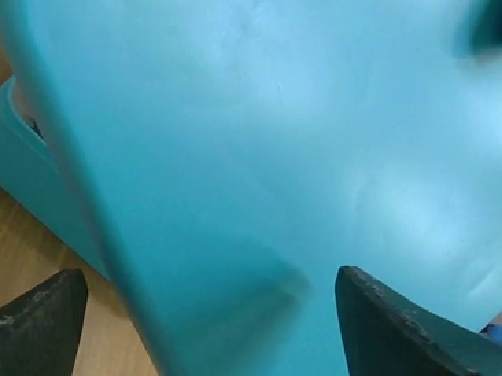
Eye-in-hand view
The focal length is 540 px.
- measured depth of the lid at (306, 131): 14.8 centimetres
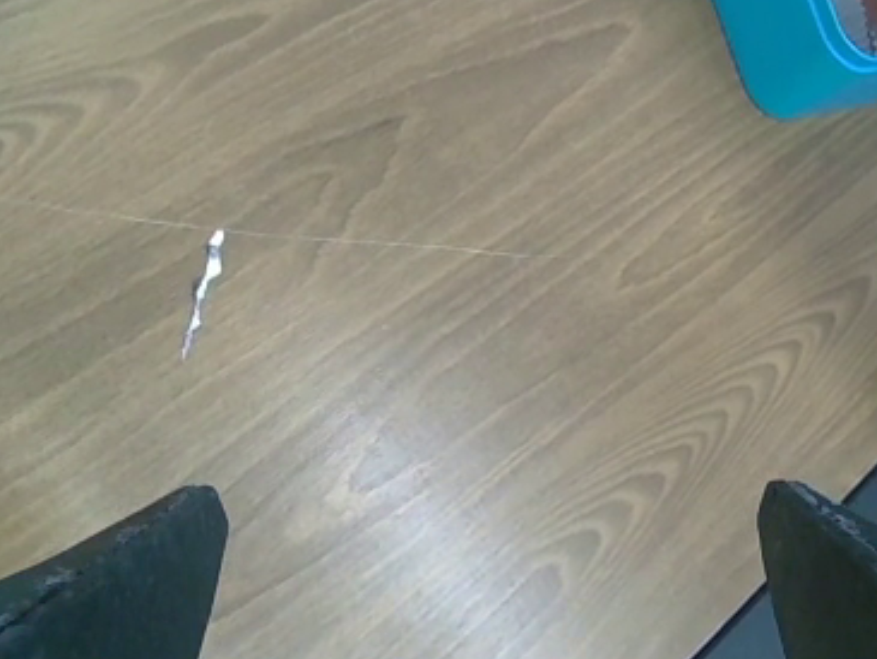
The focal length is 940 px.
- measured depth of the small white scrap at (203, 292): 32.7 centimetres
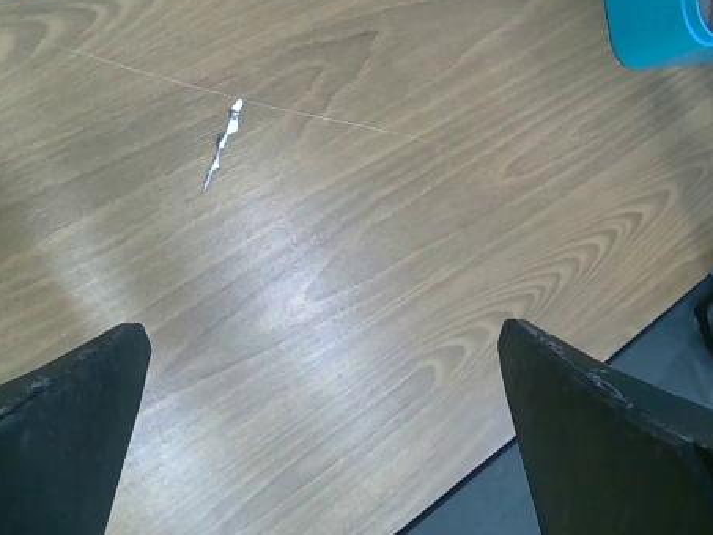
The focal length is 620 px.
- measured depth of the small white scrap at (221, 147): 29.5 centimetres
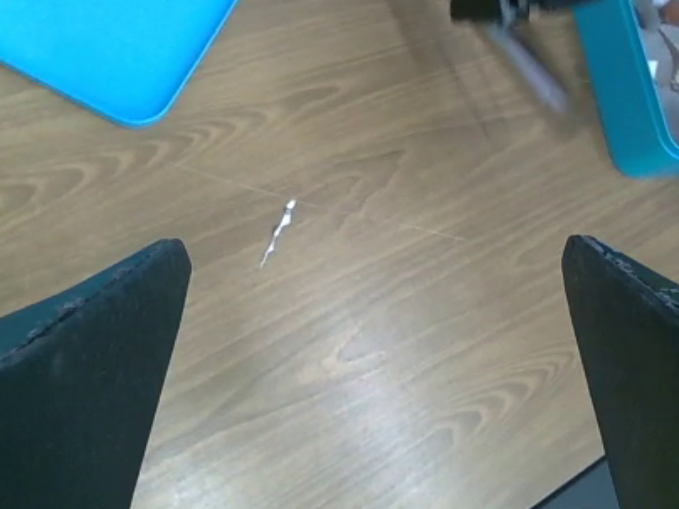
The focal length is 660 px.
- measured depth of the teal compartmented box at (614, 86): 53.3 centimetres
